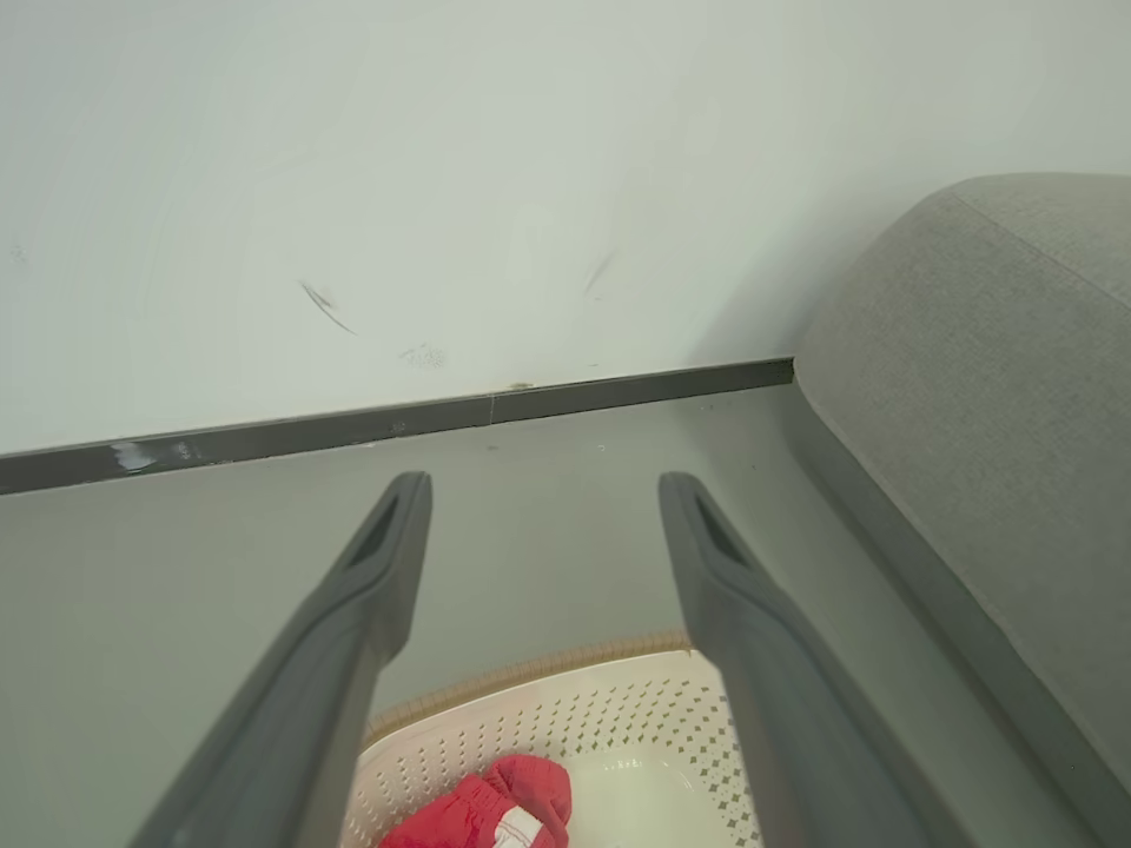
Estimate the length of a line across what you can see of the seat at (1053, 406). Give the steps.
True span ≈ 48.3 cm
Endpoints: (1053, 176), (1053, 784)
Span in the image = 784 - 176 = 608 px
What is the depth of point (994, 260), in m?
0.42
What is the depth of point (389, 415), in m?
0.60
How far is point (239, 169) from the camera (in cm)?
39.7
